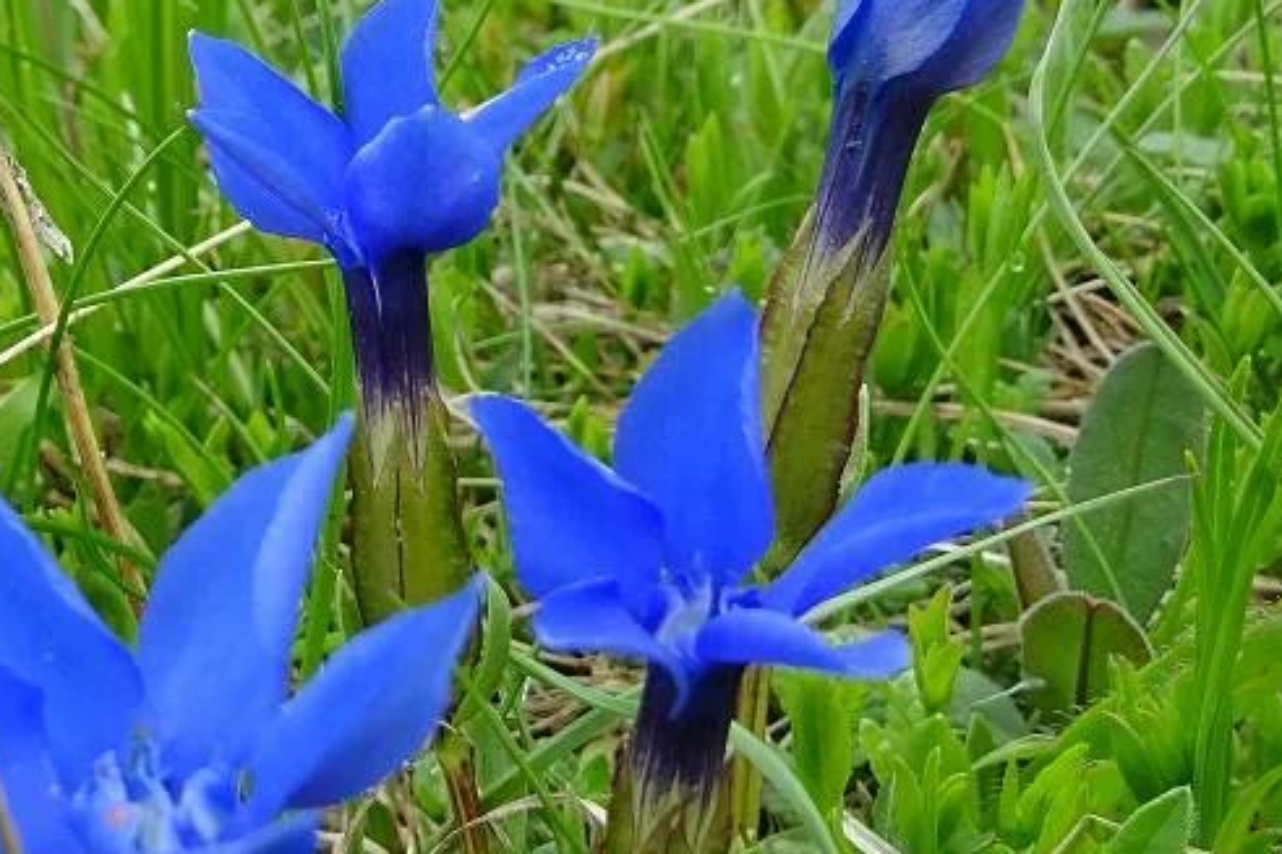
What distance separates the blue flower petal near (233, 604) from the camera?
roughly 5 inches
